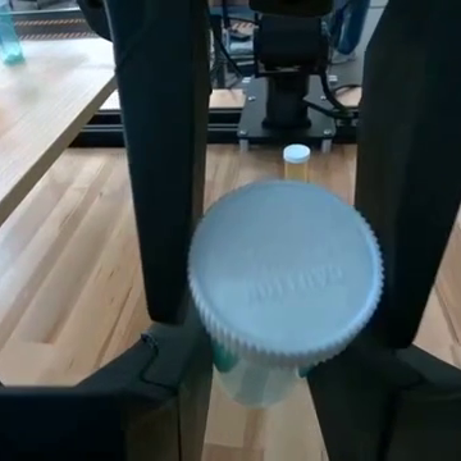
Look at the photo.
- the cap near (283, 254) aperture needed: 0.03 m
